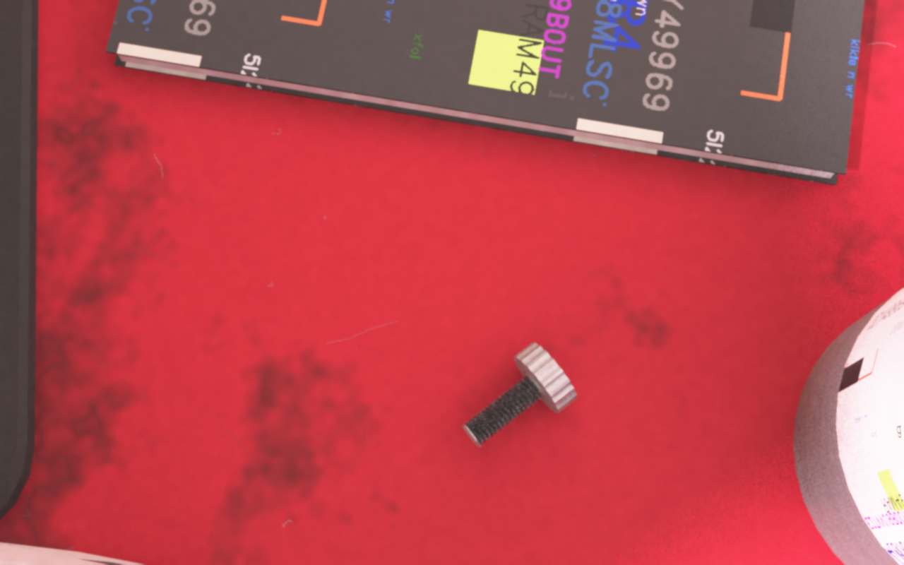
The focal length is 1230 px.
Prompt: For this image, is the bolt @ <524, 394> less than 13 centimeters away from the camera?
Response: no

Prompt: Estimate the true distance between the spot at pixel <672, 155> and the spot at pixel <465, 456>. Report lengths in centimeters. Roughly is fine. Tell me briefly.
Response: About 11 centimeters.

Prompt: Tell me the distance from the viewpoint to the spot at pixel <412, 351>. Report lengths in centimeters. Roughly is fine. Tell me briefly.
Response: 34 centimeters, roughly.

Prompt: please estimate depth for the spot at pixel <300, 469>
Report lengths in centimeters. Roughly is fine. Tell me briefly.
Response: 34 centimeters.

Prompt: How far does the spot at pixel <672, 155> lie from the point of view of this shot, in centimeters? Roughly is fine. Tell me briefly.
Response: Close to 36 centimeters.

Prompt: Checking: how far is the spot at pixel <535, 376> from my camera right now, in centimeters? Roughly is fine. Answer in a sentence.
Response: That's 32 centimeters.

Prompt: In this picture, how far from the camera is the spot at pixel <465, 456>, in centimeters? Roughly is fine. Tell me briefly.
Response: Depth: 34 centimeters.

